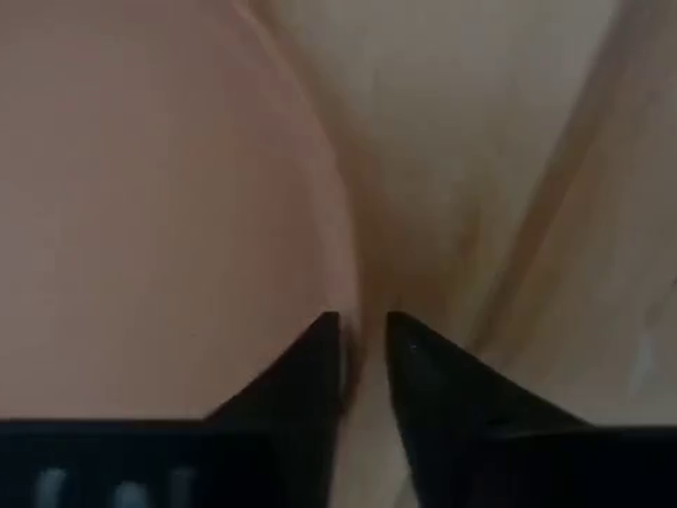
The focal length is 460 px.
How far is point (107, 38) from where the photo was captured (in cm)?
11.6

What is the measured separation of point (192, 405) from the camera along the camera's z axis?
133 mm

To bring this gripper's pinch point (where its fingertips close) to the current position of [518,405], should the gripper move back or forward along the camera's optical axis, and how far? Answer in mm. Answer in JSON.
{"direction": "back", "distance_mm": 46}

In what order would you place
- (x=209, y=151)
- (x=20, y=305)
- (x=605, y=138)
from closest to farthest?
(x=605, y=138) < (x=209, y=151) < (x=20, y=305)

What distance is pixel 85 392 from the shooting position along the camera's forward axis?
0.464 ft

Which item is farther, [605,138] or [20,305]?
[20,305]

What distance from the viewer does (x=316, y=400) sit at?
67 mm

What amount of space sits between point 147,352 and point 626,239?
0.13m

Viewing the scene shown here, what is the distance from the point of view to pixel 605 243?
0.324 feet

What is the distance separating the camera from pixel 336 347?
0.300 feet

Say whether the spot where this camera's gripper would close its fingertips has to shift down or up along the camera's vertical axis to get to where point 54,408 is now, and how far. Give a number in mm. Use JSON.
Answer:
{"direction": "down", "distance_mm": 31}

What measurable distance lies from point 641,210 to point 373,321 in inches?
2.49

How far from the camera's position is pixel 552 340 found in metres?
0.10

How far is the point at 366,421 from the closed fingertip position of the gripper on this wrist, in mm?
27

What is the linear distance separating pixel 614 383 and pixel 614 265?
1.07 inches

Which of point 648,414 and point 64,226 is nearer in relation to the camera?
point 648,414

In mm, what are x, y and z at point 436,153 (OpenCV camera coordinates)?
(22, -23, 104)

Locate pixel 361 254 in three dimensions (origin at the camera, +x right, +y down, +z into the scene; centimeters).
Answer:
(0.6, 0.0, 11.3)

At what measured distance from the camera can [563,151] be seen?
9.7cm

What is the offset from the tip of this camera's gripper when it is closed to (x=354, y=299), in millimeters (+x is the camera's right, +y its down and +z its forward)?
(-4, -9, 5)

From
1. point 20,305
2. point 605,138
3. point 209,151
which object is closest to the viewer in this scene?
point 605,138

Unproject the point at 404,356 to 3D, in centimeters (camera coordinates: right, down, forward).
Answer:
(1.3, 2.0, 8.9)

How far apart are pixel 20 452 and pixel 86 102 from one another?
11.2cm

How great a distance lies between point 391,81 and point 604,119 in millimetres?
45

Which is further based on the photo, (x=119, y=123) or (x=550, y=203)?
(x=119, y=123)

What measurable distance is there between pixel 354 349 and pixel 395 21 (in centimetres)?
7.8

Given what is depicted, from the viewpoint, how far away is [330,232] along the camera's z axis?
0.370ft
